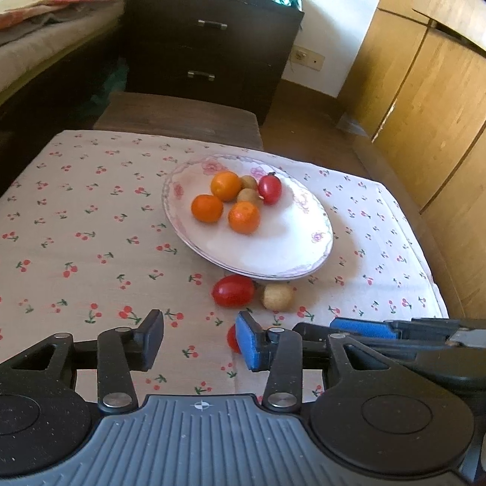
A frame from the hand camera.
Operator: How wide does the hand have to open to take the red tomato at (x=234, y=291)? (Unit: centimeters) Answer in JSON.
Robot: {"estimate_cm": 3.6}
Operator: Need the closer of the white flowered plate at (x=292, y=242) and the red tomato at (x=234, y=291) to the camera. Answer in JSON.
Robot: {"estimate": "red tomato"}
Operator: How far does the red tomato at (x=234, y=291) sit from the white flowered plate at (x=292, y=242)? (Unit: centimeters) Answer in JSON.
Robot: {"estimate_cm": 11.0}
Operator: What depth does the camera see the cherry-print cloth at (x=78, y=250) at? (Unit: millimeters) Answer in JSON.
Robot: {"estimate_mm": 247}
